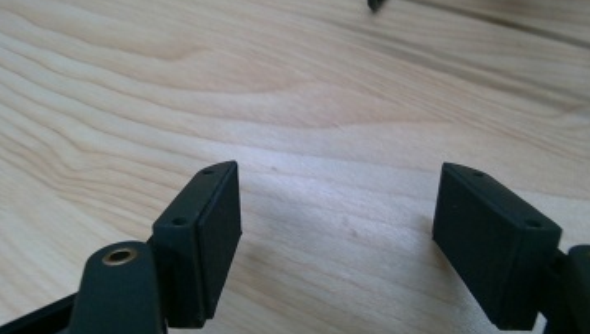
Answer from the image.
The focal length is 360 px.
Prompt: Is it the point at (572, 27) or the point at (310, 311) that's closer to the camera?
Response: the point at (310, 311)

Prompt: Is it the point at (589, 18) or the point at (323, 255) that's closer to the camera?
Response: the point at (323, 255)

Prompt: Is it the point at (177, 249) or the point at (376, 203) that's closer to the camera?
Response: the point at (177, 249)

